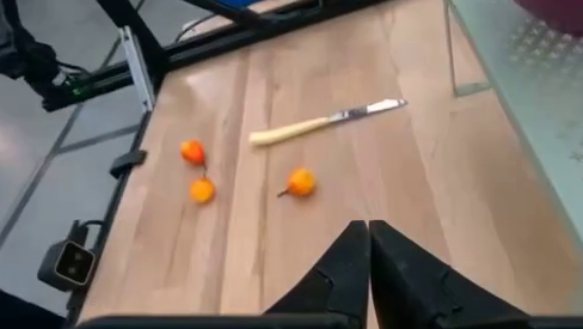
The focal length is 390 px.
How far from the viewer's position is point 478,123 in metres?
0.428

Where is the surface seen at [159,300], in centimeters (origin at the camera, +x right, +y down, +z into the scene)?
(-14.4, 15.0, 43.6)

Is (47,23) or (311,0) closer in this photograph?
(311,0)

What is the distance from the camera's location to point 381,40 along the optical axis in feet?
1.959

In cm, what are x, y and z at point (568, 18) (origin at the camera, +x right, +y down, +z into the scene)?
(17.1, -9.0, 22.4)

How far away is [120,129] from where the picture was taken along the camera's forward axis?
7.839ft

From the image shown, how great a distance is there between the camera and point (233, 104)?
62.9 cm

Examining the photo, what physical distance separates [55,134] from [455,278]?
3018 mm

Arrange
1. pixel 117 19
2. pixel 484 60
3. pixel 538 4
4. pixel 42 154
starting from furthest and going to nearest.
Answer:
pixel 42 154 → pixel 117 19 → pixel 484 60 → pixel 538 4

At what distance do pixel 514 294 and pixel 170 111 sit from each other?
22.88 inches

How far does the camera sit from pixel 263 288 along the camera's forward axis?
404mm

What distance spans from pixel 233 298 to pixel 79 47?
3435 mm

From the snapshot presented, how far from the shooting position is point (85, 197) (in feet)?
6.782

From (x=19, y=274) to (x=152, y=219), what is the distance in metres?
1.759

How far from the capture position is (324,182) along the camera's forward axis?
45.8 cm

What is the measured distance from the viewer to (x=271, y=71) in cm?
65.4

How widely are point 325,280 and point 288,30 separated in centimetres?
69.4

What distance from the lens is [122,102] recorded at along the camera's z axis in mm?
2605

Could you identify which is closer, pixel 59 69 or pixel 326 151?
pixel 326 151

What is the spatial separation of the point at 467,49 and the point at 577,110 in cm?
32.8

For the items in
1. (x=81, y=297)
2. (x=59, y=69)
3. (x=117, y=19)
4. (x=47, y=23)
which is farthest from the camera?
(x=47, y=23)

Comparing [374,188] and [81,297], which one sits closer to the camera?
[374,188]

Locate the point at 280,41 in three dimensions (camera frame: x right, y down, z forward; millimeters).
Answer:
(-19, -222, 706)
